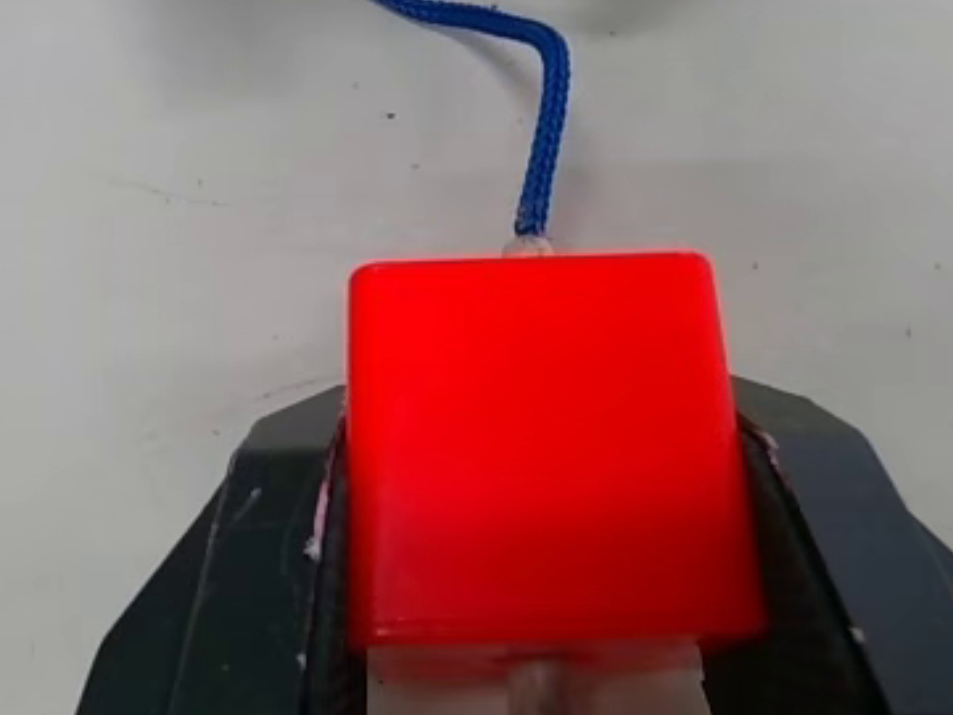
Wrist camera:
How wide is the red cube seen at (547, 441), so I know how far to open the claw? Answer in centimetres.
3
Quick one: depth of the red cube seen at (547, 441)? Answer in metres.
0.08
